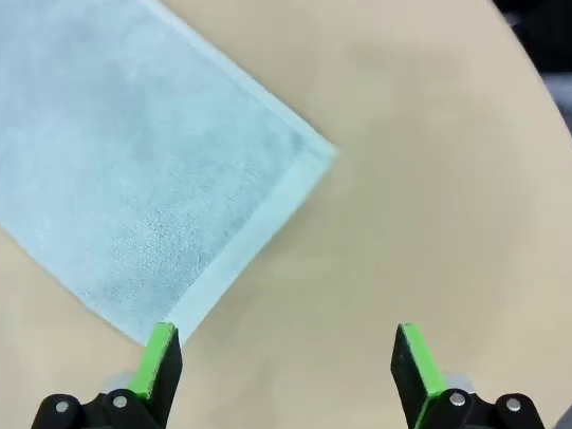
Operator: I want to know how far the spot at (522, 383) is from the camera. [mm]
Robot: approximately 316 millimeters
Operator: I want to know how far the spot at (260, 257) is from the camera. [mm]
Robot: approximately 240 millimeters
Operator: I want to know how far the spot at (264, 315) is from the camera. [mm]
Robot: approximately 248 millimeters
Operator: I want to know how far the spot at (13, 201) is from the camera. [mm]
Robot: approximately 204 millimeters
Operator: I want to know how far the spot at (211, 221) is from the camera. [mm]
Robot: approximately 229 millimeters
